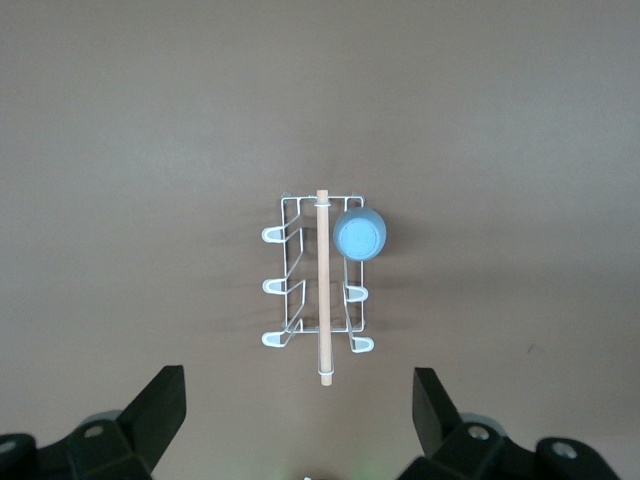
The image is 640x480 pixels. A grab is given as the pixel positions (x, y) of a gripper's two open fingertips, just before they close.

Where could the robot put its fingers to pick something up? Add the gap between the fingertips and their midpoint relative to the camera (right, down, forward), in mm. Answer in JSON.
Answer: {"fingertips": [[311, 286], [336, 285]], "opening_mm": 33, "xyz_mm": [2, 55, 508]}

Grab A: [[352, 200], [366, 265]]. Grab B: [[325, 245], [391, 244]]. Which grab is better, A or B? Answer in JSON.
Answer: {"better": "A", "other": "blocked"}

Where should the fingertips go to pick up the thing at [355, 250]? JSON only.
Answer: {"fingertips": [[350, 265], [376, 204]]}

